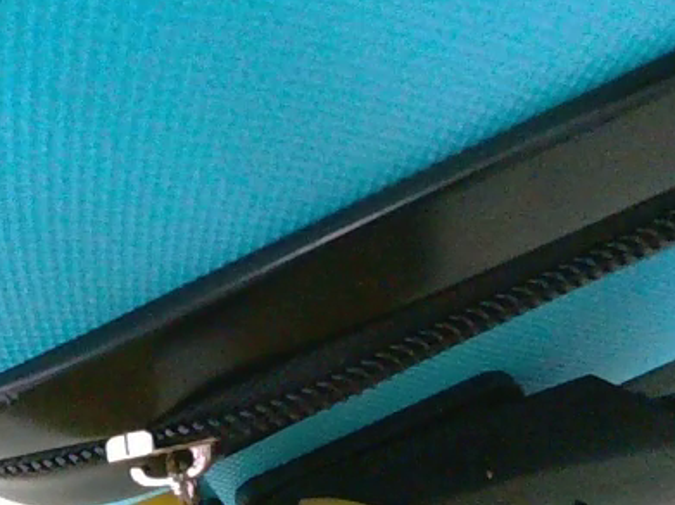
1. Is pixel (309, 254) more distant from the camera than 3.9 cm? Yes or no?
Yes
2. Tell me how far it is between pixel (266, 492) and pixel (313, 268). Give it in cm.
Somewhere around 4.5 cm.
3. I want to know how far pixel (266, 492) is from the camera. Give it in cm.
The camera is 9.7 cm from pixel (266, 492).
4. What's the range from the camera to pixel (19, 292)? Give it in cm.
6.5 cm, roughly.
5. Could you estimate how far pixel (313, 268) is from the camera? Give it in cm.
6.7 cm.
